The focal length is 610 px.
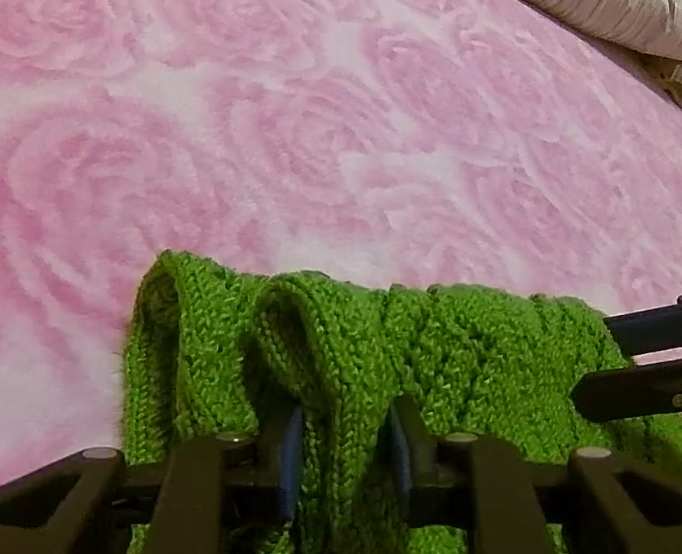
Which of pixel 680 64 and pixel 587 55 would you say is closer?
pixel 587 55

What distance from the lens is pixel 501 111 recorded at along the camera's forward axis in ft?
1.53

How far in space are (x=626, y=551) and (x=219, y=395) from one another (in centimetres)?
10.5

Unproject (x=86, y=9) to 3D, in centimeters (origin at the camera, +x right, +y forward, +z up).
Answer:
(-13.6, 28.2, 14.1)

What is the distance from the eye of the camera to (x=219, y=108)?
0.957 ft

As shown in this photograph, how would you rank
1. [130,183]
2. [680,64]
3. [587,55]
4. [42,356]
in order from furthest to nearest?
[680,64] > [587,55] > [130,183] > [42,356]

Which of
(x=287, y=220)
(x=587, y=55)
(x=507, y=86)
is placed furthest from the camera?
(x=587, y=55)

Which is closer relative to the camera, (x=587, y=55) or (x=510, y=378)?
(x=510, y=378)

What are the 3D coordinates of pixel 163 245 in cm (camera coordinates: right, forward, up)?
(-6.6, 22.1, 1.2)

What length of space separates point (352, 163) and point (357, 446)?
0.675ft

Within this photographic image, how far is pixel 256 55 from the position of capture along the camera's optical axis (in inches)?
13.22

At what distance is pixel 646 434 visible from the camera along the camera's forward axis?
0.683 ft

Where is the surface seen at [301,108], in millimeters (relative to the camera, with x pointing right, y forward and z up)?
(-22, 326, 92)

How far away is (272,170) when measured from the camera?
28.2cm

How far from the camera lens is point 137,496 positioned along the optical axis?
9.0cm

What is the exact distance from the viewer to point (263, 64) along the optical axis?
13.15 inches

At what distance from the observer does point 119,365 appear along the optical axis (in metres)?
0.18

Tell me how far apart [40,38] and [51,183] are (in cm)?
9.8

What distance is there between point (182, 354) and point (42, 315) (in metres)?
0.06

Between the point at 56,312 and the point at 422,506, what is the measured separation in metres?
0.14

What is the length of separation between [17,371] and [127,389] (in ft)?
0.11

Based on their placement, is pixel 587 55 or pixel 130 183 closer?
pixel 130 183

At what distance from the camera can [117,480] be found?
90 mm
